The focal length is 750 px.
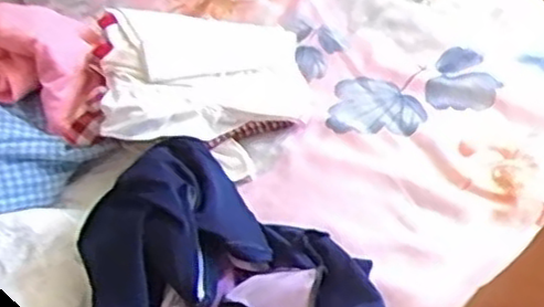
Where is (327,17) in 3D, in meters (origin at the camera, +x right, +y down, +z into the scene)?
(0.062, -0.153, 0.837)

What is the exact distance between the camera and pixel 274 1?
2.875ft

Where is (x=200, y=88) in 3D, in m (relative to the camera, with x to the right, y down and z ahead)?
(-0.067, -0.060, 0.702)

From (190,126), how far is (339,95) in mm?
159

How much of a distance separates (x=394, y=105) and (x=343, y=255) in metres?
0.194

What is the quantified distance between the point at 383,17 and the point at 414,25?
0.039 meters

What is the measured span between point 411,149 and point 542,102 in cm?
14.1

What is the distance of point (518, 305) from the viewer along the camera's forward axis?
36.4 centimetres

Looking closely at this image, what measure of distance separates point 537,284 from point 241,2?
1.990ft

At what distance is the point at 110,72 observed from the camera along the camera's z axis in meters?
0.698

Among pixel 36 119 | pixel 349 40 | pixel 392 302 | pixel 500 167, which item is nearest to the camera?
pixel 392 302

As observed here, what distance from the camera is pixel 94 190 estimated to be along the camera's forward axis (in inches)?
28.43

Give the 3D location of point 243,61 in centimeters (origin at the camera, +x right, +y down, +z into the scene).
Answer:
(-2.9, -9.2, 74.8)

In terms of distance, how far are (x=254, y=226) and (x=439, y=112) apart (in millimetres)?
224

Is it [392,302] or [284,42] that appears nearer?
[392,302]

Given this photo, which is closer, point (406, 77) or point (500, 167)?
point (500, 167)

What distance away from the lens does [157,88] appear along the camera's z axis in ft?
2.252

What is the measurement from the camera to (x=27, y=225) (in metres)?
0.649

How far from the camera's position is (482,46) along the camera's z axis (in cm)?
76.5

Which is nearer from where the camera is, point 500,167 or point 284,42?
point 500,167

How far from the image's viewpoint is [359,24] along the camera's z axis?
32.50 inches

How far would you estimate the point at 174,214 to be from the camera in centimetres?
57.8

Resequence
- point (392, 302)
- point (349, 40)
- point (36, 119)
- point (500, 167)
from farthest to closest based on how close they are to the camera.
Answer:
point (349, 40)
point (36, 119)
point (500, 167)
point (392, 302)
